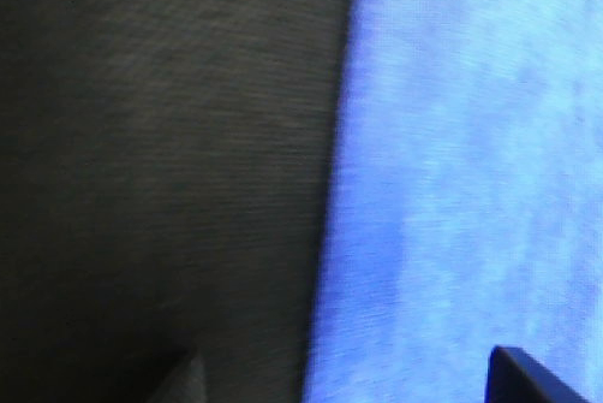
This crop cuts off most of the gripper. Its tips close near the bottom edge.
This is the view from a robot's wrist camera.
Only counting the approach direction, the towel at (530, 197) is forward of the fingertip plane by 8 centimeters.
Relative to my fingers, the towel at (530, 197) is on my right.
